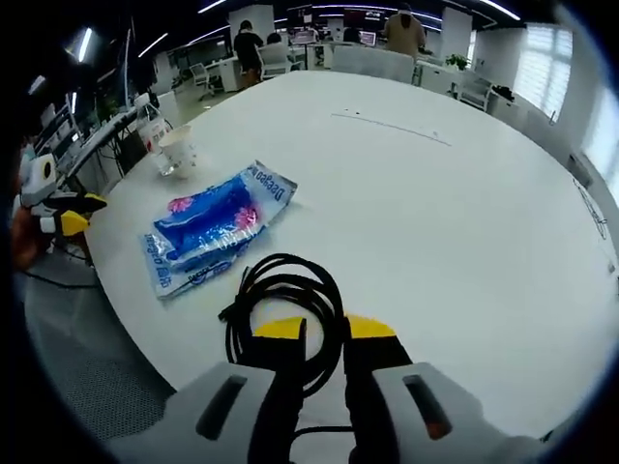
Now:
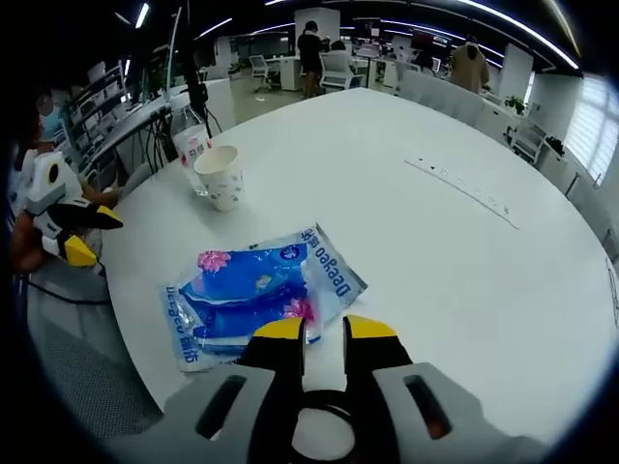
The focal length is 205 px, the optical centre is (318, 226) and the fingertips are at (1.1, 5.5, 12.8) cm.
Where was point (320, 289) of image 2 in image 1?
[263, 200]
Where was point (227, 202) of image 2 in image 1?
[187, 168]
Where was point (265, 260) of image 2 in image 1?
[218, 190]
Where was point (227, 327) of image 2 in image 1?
[193, 242]
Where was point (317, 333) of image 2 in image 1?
[262, 226]
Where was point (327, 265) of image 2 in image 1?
[265, 181]
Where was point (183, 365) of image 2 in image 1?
[159, 291]
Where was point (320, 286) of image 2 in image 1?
[263, 198]
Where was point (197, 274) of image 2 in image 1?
[168, 215]
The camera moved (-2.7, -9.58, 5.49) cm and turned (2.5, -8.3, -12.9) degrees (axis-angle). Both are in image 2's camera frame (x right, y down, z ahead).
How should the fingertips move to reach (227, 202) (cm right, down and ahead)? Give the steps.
Match in image 1: (187, 168)
Lens distortion: too large to triangulate
Estimated depth ≈ 26.7 cm
Right of the camera ≈ -12.7 cm
Down from the camera ≈ -3.3 cm
From the fingertips = (right, down, depth) - fingertips = (-12.7, -3.3, 26.7) - (1.1, 5.5, 12.8) = (-13.8, -8.8, 13.9) cm
Is that point where the fingertips would close? no
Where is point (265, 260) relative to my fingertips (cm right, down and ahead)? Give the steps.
Match in image 1: (218, 190)
Lens distortion: too large to triangulate
Estimated depth ≈ 20.5 cm
Right of the camera ≈ -5.5 cm
Down from the camera ≈ 3.6 cm
From the fingertips = (right, down, depth) - fingertips = (-5.5, 3.6, 20.5) - (1.1, 5.5, 12.8) = (-6.6, -1.9, 7.7) cm
Is that point where the fingertips would close? no
